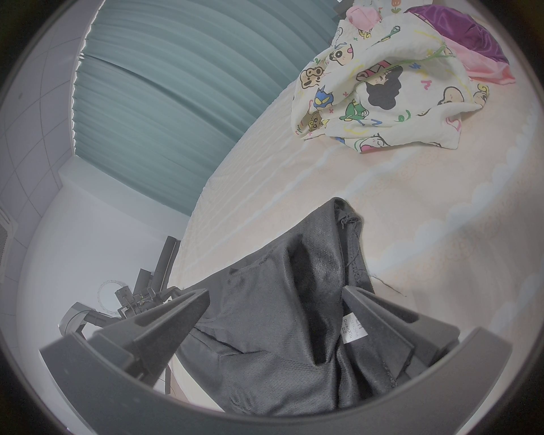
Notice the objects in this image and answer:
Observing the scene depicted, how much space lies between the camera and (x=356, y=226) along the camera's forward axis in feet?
0.38

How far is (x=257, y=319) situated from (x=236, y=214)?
0.25m

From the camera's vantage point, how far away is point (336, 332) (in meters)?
0.09

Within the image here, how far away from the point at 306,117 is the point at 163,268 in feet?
7.97

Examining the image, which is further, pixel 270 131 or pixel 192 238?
pixel 192 238

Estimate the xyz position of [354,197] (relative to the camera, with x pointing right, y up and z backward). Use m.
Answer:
(0.081, 0.020, -0.131)

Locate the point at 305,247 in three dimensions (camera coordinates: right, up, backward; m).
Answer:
(0.034, -0.030, -0.145)

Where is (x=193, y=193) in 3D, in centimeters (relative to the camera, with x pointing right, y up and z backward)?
(-120.4, 36.1, -206.6)

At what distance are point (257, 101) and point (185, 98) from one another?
697 millimetres

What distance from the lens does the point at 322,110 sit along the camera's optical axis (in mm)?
196

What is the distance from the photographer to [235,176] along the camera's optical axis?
0.55m

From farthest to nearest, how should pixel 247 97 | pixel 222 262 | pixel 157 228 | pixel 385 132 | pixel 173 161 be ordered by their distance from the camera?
pixel 157 228 → pixel 173 161 → pixel 247 97 → pixel 222 262 → pixel 385 132

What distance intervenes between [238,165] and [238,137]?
3.442ft

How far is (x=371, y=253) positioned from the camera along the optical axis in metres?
0.10

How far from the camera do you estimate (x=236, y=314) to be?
180 mm

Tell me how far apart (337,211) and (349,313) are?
0.09m

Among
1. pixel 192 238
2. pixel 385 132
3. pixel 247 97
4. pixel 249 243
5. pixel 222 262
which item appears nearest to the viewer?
pixel 385 132

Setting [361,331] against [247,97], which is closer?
[361,331]

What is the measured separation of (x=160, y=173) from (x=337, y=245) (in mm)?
2359

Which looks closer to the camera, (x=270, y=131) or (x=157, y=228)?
(x=270, y=131)

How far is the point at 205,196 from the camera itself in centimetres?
100.1

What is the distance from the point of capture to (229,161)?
0.91 m

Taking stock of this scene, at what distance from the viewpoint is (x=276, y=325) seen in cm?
12.6
